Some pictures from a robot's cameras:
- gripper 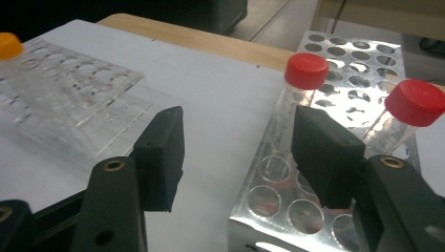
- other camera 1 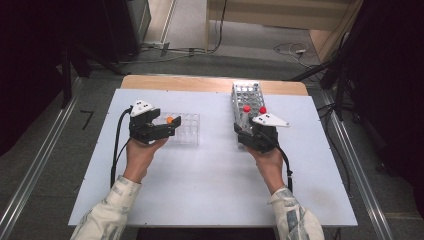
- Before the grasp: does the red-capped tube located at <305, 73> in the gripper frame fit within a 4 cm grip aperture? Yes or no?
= Yes
